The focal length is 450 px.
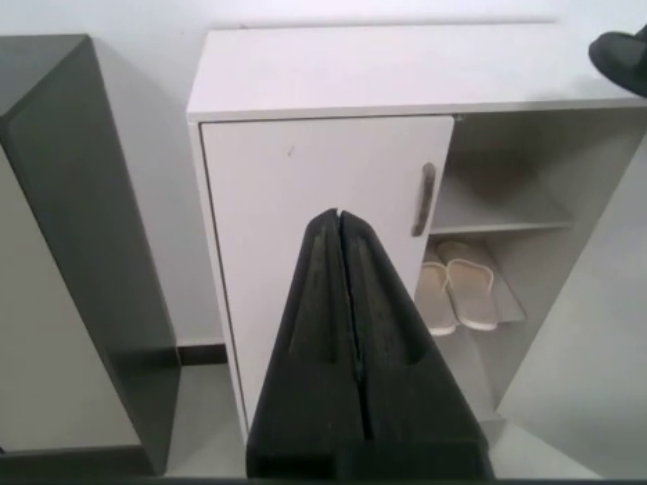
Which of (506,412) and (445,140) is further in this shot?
(506,412)

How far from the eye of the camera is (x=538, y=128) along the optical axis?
75.0cm

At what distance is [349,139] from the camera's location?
0.457m

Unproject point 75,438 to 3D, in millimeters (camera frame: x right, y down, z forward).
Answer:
(-434, 342, 780)

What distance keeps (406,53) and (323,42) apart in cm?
11.0

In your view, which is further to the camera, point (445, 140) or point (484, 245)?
point (484, 245)

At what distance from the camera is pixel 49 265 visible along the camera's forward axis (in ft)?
1.683

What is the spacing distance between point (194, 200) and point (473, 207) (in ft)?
1.530

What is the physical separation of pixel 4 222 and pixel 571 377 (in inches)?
32.00

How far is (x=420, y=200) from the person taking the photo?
0.513 meters

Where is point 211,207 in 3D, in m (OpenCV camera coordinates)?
(-0.119, -0.037, 0.483)

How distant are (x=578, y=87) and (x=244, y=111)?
0.348 metres

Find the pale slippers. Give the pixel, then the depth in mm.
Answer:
[466,293], 825 mm

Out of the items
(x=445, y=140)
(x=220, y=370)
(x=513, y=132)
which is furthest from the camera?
(x=220, y=370)

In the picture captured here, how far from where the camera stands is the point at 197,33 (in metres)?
0.645

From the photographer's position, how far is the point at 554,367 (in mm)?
755

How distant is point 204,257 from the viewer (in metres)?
0.900

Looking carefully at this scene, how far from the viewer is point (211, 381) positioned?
1080 mm
